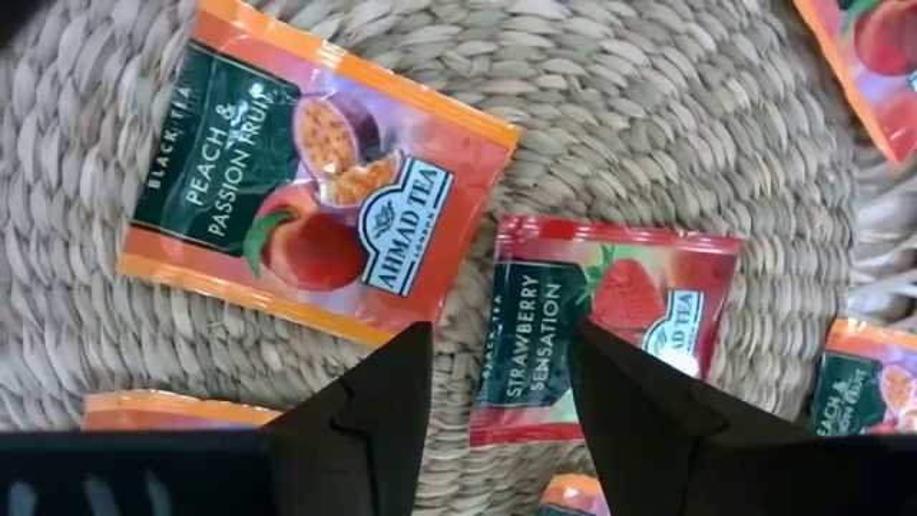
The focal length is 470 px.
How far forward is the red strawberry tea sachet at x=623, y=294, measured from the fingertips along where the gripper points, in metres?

0.022 metres

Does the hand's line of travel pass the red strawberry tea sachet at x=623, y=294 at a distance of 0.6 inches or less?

no

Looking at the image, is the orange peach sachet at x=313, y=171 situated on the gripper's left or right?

left

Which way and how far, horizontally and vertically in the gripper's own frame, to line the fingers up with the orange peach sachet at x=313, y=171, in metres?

left: 0.044 metres / up: 0.038 metres

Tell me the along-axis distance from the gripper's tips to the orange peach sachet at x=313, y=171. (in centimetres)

1.1 centimetres

